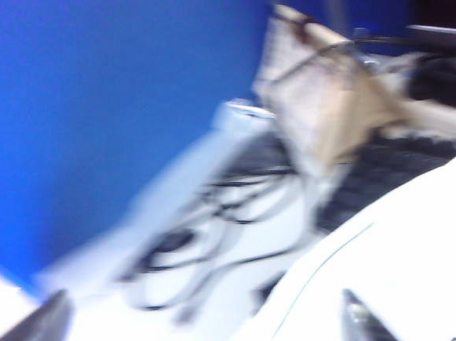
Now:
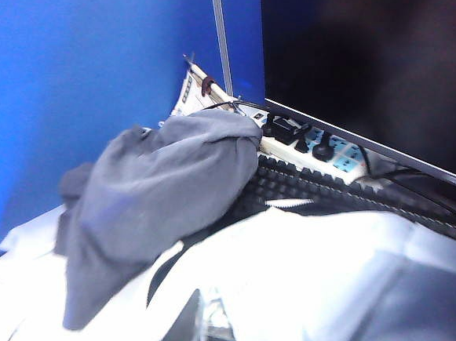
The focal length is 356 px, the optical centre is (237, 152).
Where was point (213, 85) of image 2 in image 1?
[309, 26]
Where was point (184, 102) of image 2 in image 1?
[267, 65]
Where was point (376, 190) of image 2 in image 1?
out of view
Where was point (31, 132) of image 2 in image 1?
[52, 133]
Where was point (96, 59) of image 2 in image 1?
[128, 13]
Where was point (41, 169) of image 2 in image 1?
[78, 183]
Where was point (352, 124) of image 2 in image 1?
out of view
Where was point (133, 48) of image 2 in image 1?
out of view
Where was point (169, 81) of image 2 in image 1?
[245, 36]
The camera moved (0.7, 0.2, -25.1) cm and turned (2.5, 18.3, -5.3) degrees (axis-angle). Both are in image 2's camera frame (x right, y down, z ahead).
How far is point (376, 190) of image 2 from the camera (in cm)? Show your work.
Same point in image 1: out of view, so can't triangulate
Depth by eye ≈ 58.1 cm
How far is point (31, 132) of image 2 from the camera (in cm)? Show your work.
Same point in image 1: (52, 133)
Lens distortion: small
Without the rotation = (52, 133) rotated by (-2.5, -18.3, 5.3) degrees = (-125, 118)
Parallax in x = -125 - 31 = -156 px
Pixels from centre = -125 - 237 = -362 px
Depth = (focal length · move right - pixels from centre · move ahead) / parallax = (356 · 0.7 - (-362) · (-25.1)) / (-156) = (249.2 - 9086.2) / (-156) = -8837 / (-156) = 56.6 cm
